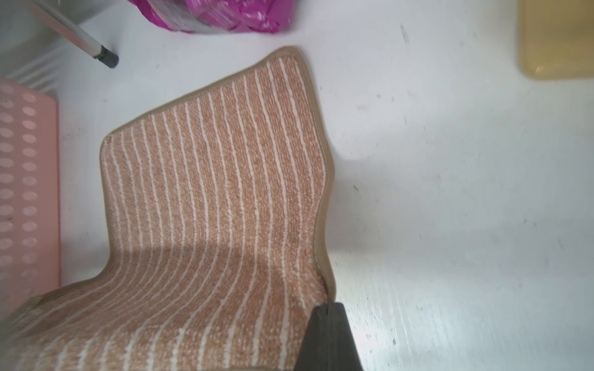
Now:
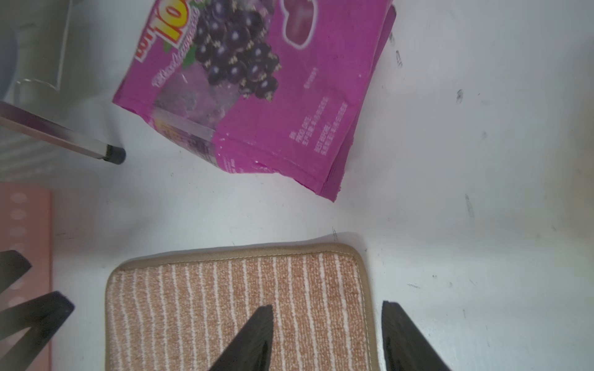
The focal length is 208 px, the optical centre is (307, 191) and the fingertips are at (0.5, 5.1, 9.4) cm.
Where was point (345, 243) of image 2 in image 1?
[287, 47]
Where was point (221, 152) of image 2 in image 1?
out of view
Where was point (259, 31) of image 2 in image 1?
out of view
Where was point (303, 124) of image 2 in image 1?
out of view
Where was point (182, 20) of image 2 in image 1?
out of view
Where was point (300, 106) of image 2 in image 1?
out of view
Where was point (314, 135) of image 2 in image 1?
out of view
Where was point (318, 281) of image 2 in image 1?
[268, 82]
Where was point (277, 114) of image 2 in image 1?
out of view
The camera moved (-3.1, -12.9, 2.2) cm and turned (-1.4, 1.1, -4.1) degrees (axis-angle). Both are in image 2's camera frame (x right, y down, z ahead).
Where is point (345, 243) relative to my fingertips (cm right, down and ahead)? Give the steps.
In image 1: (287, 47)
Lens distortion: small, but non-square pixels can throw off triangulation
Depth by eye ≈ 16.1 cm
Right of the camera ≈ 2.9 cm
Down from the camera ≈ 3.7 cm
From the fingertips = (right, down, depth) − fingertips = (2.9, 3.7, 16.1) − (0.5, 5.1, 9.4) = (2.4, -1.4, 6.7) cm
Would closing now pinch that exact spot? no
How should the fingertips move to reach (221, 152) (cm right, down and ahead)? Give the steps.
In image 1: out of view, so can't triangulate
Depth by eye ≈ 12.6 cm
Right of the camera ≈ -5.2 cm
Down from the camera ≈ -2.2 cm
From the fingertips = (right, down, depth) − fingertips = (-5.2, -2.2, 12.6) − (0.5, 5.1, 9.4) = (-5.7, -7.3, 3.2) cm
Would closing now pinch that exact spot? no
